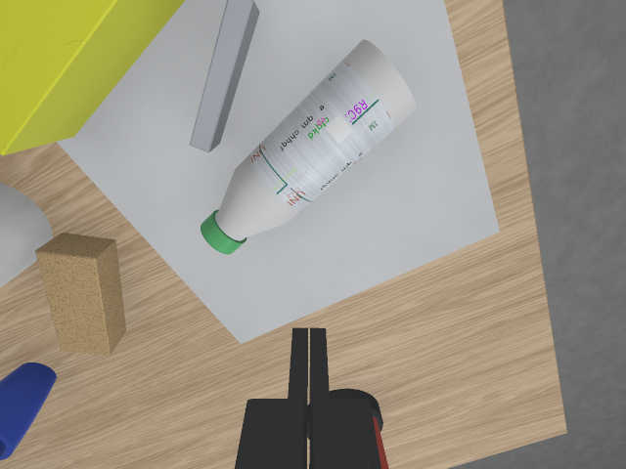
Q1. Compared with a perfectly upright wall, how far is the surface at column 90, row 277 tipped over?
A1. roughly 90°

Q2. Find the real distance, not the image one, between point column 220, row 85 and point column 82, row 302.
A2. roughly 195 mm

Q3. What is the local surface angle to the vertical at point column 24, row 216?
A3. roughly 1°

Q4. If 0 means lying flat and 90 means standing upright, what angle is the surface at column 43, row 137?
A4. roughly 90°

